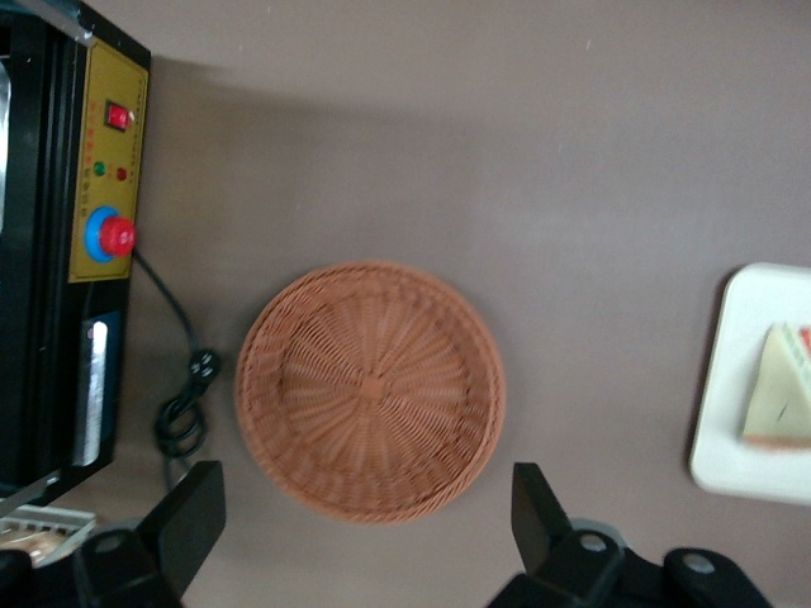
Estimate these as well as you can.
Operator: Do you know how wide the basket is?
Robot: 29.3 cm
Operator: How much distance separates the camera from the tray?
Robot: 57.4 cm
